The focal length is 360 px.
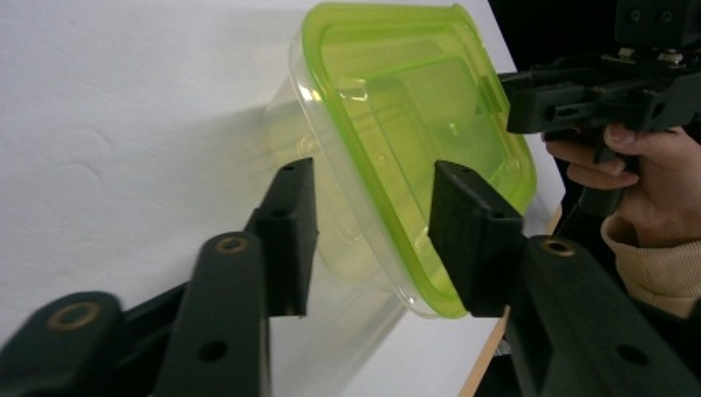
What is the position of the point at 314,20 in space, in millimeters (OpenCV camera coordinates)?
(-11, -53, 107)

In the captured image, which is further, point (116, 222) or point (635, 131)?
point (635, 131)

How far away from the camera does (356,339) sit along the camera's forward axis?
15.0 cm

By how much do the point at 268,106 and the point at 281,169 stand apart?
0.060 meters

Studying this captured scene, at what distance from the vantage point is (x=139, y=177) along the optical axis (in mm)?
108

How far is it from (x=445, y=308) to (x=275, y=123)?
0.097m

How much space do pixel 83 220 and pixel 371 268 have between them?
4.39 inches

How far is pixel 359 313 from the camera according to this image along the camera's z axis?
0.155m

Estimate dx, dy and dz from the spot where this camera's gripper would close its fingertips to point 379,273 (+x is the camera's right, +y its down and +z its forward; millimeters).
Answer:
(9, 40, 62)

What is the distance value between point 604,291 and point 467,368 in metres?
0.165

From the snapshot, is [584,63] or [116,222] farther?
[584,63]

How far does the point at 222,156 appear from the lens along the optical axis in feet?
0.423

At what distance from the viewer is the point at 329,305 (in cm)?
14.5

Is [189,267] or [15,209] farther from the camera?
[189,267]

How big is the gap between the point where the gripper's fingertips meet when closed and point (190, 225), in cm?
5.8

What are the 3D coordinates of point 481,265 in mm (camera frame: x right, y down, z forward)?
(29, 15, 80)

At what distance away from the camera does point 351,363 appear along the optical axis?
14.5cm

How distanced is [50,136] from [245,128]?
60 millimetres

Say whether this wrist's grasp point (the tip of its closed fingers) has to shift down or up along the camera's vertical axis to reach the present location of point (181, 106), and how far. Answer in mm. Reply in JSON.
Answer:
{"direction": "up", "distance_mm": 27}

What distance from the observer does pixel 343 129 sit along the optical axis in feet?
0.333

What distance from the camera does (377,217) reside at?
0.105 metres

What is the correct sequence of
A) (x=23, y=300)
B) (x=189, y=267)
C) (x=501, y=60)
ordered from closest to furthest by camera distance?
(x=23, y=300), (x=189, y=267), (x=501, y=60)

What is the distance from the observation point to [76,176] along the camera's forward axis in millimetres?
97

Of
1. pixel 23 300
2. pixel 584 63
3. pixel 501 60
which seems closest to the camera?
pixel 23 300

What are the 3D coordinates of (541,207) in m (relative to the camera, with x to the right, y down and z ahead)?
(0.199, 0.009, 0.372)

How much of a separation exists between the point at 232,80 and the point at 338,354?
0.116 metres

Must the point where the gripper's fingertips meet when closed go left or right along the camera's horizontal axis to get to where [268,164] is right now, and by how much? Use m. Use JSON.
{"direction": "left", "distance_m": 0.037}
